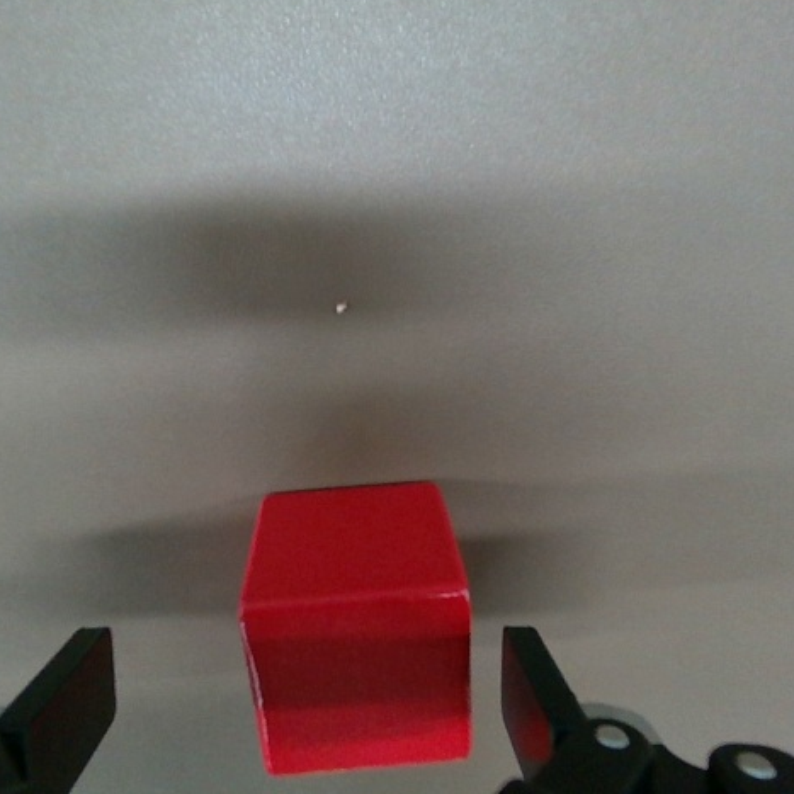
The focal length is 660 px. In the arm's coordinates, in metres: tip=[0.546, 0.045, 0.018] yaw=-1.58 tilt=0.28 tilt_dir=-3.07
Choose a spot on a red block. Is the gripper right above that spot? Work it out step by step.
Red block: pixel (354, 607)
Spot straight below the gripper: (309, 642)
Error right in the image ≈ 0.011 m
Error up in the image ≈ 0.026 m
Image right, in the arm's axes = (cos(yaw), sin(yaw)) = (cos(-1.58), sin(-1.58)) = (-0.009, -1.000)
Image up, in the arm's axes = (-sin(yaw), cos(yaw)) = (1.000, -0.009)
Move = error right * image right + error up * image up = 0.011 * (-0.009, -1.000) + 0.026 * (1.000, -0.009) = (0.026, -0.011) m
Target = tip + move = (0.546, 0.045) + (0.026, -0.011) = (0.572, 0.034) m
Distance to move = sqrt(0.026^2 + (-0.011)^2) = 0.028 m
Lined up (within 0.02 m)? 0.028 >= 0.02, so no
